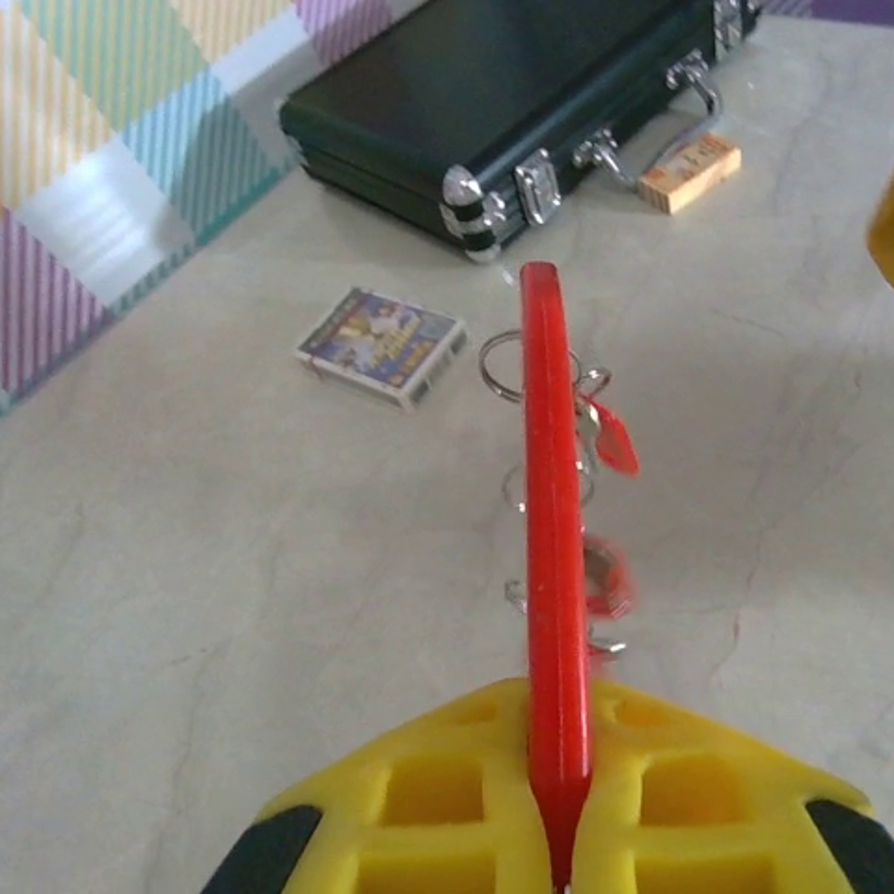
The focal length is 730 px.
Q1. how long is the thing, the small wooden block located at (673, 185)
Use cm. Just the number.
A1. 7

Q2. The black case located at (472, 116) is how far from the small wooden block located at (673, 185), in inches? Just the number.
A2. 5

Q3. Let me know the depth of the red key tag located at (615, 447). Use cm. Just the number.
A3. 35

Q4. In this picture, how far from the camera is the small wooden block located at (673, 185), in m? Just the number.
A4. 0.44

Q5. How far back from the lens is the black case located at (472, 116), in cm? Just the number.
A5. 43

